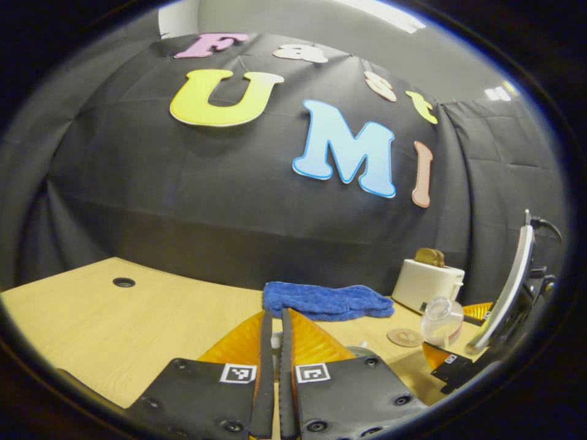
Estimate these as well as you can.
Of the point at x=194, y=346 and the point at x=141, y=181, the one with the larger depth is the point at x=141, y=181.
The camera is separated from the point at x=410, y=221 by 63.0 cm.
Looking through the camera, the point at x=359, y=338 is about 31.1 cm away.
